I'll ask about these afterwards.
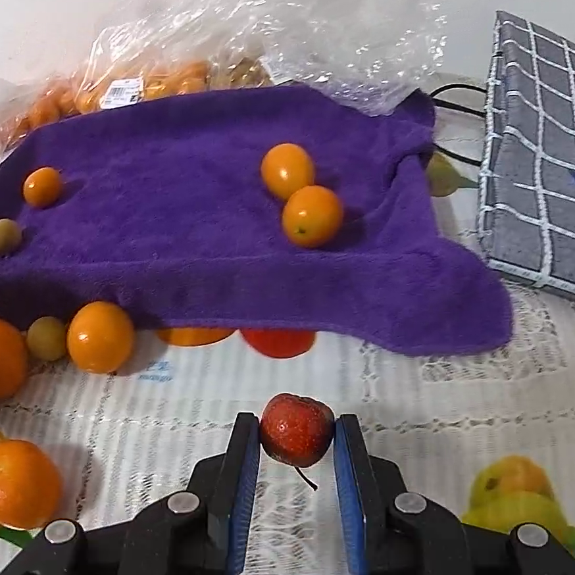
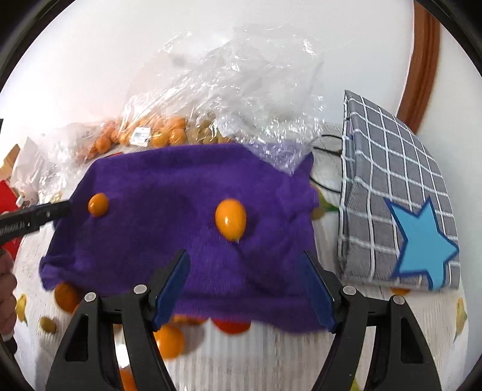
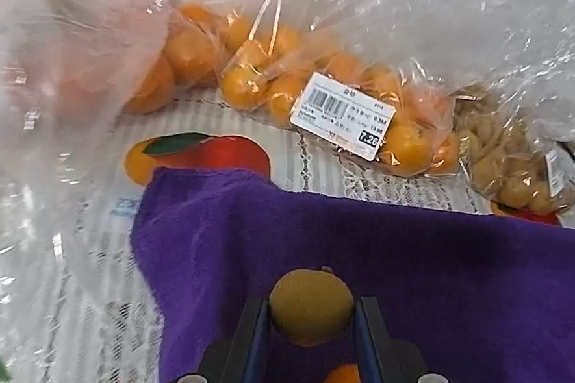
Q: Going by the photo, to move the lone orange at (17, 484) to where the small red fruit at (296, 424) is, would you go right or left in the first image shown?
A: right
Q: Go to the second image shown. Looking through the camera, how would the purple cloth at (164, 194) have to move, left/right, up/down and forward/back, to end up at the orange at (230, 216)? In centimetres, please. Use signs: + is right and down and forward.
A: (9.2, 2.5, -5.1)
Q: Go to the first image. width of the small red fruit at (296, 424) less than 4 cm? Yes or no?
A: Yes.
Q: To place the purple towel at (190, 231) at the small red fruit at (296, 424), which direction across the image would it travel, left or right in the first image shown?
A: right
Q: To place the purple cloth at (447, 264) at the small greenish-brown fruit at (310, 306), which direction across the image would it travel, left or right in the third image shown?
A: left
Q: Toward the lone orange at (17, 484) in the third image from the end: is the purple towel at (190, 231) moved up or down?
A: down
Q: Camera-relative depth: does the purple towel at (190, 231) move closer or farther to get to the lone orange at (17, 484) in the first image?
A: closer
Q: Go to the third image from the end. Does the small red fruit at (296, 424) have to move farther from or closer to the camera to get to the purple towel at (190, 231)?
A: farther
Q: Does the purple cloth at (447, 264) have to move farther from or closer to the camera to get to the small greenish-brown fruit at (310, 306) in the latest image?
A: closer
